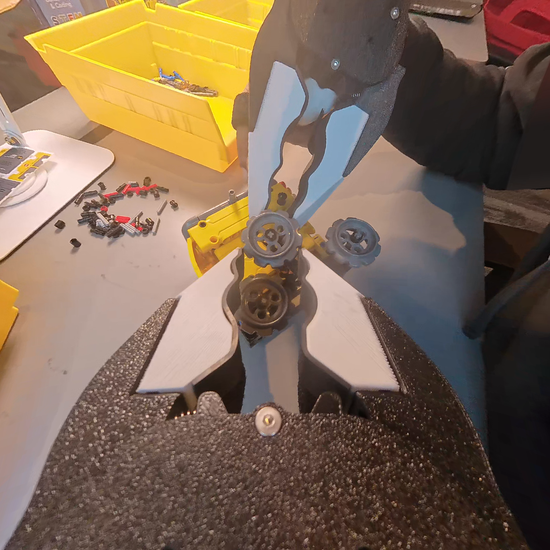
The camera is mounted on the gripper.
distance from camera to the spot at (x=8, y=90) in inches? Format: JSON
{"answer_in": 60.0}

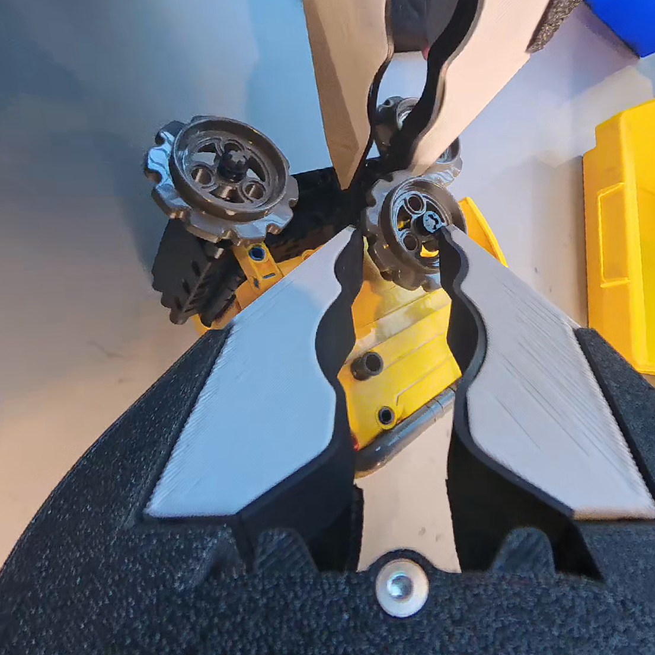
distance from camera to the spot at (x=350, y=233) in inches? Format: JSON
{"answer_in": 4.9}

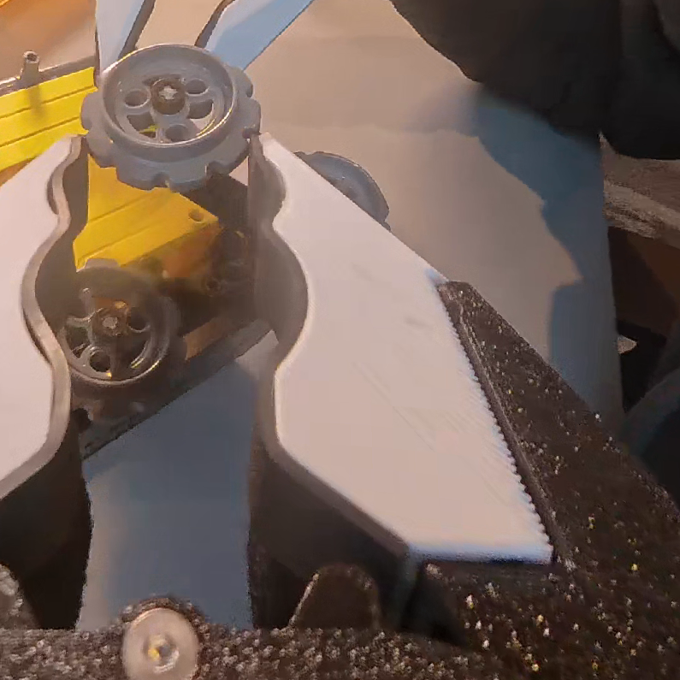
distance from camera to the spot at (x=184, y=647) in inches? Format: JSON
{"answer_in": 2.2}

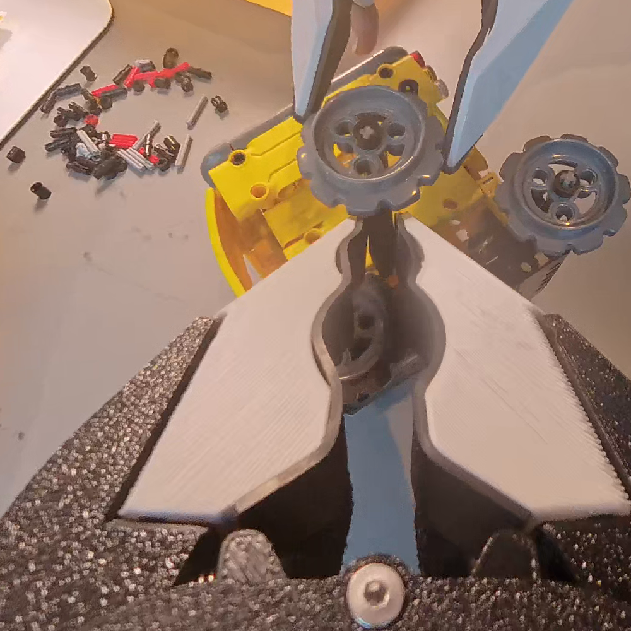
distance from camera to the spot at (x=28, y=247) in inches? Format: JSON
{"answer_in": 12.8}

